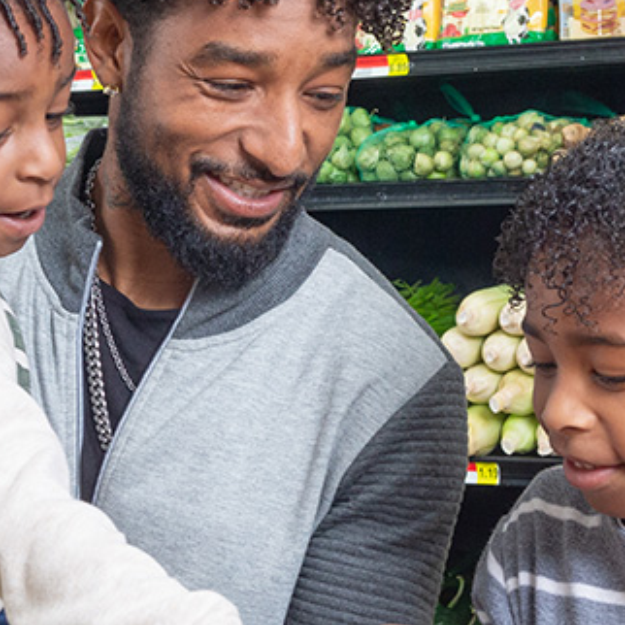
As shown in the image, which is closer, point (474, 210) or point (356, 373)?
point (356, 373)

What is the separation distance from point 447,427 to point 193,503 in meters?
0.30

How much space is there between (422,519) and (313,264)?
1.00 ft

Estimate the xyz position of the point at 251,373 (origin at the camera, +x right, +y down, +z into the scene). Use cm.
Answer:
(-6, 7, 165)

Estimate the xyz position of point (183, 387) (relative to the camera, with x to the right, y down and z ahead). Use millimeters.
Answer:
(-136, 79, 1634)

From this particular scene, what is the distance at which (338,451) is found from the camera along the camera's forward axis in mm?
1666

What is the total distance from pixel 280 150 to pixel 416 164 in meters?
1.85

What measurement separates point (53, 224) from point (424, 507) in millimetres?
516

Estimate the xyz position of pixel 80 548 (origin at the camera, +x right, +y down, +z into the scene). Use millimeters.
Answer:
(-148, 150, 982)

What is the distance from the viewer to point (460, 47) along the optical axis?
3133mm

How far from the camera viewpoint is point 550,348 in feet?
4.28

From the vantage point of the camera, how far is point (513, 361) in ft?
10.9

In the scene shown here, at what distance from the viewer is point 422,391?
1.69 m

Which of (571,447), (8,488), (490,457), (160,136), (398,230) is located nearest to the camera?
(8,488)

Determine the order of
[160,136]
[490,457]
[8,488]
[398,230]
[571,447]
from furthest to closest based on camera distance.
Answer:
1. [398,230]
2. [490,457]
3. [160,136]
4. [571,447]
5. [8,488]

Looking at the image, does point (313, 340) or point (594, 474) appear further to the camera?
point (313, 340)

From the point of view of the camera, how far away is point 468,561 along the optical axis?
11.7 ft

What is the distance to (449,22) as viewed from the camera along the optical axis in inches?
126

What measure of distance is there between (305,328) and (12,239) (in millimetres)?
498

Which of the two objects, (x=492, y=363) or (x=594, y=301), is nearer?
(x=594, y=301)

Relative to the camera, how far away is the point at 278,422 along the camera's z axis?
1.64 meters

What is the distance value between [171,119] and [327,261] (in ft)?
1.01

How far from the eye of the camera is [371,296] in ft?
5.64
